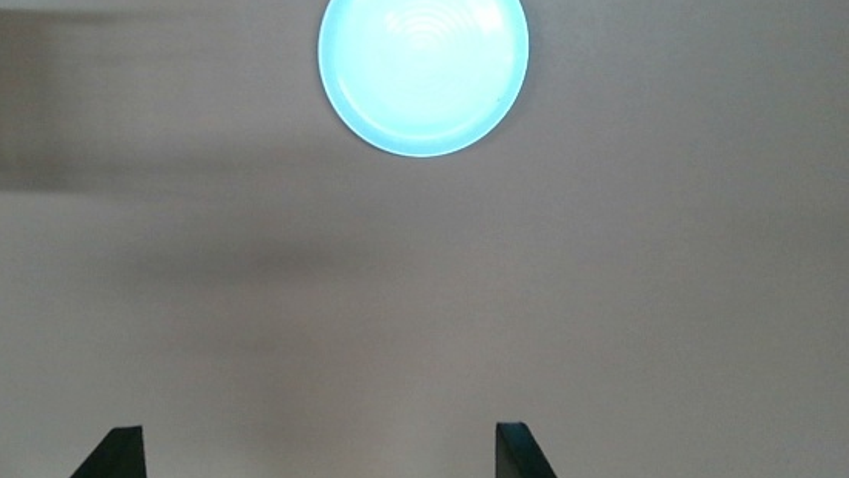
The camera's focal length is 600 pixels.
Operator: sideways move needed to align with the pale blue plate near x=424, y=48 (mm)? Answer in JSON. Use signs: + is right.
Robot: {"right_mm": 73}
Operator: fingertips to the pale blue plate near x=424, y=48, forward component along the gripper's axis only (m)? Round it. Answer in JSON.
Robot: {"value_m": 0.40}
